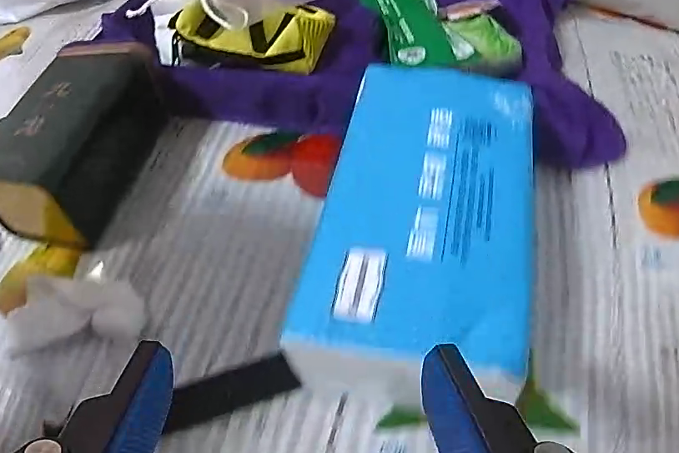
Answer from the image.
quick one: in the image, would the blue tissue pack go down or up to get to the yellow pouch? Up.
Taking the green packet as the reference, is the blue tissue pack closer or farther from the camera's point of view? Closer.
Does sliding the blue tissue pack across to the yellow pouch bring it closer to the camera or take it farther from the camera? Farther.
